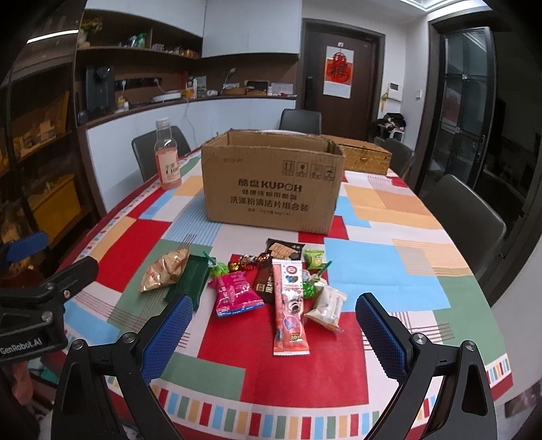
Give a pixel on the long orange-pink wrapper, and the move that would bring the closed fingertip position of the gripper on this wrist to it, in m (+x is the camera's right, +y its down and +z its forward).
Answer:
[287,315], offset (0.014, 0.057, 0.097)

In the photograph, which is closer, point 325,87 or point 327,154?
point 327,154

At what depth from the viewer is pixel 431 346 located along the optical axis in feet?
0.18

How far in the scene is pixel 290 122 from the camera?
5.535ft

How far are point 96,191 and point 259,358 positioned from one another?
1.14m

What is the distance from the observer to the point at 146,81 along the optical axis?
1.23 m

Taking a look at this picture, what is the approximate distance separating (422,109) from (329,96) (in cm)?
113.9

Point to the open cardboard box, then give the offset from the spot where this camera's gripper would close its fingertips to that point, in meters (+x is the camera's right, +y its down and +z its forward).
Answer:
(271, 182), offset (-0.006, -0.117, 0.195)

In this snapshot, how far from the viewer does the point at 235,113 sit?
6.243 feet

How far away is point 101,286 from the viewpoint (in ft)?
0.79

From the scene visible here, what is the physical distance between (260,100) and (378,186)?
5.794 feet

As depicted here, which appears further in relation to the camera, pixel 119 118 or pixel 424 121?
pixel 424 121

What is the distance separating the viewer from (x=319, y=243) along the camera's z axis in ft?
1.18

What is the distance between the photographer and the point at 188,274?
0.894ft

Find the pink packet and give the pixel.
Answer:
(233,292)

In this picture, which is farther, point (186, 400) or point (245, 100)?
point (245, 100)

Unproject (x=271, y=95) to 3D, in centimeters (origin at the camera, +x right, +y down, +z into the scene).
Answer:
(-3.4, -146.2, 186.6)

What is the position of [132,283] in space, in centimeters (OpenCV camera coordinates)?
(-21.6, 7.6, 25.9)

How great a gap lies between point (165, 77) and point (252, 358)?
7.871 feet

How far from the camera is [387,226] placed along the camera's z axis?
0.41 meters

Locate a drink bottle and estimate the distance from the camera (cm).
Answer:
(166, 156), 45.6 cm
